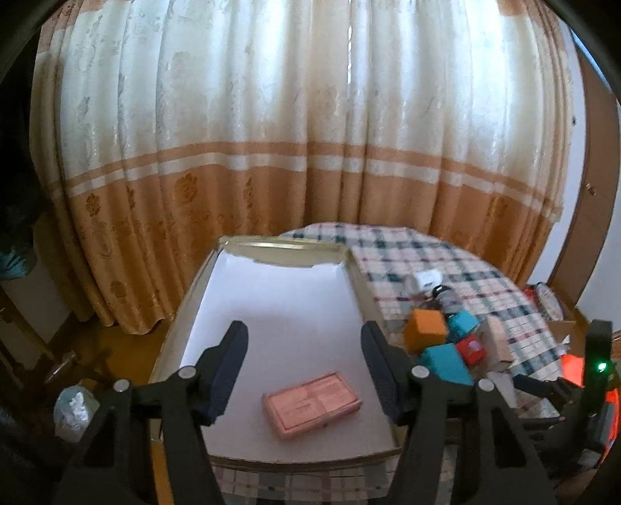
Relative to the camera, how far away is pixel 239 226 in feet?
1.839

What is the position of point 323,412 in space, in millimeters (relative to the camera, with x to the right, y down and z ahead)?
(15, 113, 159)

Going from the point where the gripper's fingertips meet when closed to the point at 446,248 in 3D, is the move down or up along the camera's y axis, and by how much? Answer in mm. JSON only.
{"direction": "up", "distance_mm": 74}

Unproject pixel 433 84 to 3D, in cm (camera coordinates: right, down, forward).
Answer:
(28.5, -39.7, 34.8)

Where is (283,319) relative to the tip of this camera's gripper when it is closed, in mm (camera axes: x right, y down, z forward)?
(-22, 27, 142)

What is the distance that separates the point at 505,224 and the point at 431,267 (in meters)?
0.503

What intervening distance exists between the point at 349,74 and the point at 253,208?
40.2 centimetres

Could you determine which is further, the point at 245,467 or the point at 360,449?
the point at 360,449

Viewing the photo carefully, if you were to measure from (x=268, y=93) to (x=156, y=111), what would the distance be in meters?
0.279

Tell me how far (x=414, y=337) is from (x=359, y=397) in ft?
0.306

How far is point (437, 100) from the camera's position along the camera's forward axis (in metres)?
0.364

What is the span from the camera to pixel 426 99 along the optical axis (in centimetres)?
37.6

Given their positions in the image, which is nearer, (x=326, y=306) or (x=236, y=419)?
(x=236, y=419)

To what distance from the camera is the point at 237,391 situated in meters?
0.185

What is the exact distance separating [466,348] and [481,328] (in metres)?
0.059

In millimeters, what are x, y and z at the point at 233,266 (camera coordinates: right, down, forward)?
(-101, 0, 333)

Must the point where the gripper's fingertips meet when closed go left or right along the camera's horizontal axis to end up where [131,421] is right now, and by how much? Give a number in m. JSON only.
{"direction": "left", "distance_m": 0.055}

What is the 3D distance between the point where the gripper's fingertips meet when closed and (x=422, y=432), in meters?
0.089

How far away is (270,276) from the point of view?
13.19 inches

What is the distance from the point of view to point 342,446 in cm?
14.7

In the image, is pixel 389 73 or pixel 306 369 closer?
pixel 306 369

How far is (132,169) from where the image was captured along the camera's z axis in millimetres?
492

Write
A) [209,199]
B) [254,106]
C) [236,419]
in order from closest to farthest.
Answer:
[236,419] < [254,106] < [209,199]

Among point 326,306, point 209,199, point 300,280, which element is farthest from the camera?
point 209,199

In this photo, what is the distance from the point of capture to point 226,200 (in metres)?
0.605

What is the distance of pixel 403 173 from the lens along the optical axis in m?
0.496

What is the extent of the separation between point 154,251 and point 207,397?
2.376 feet
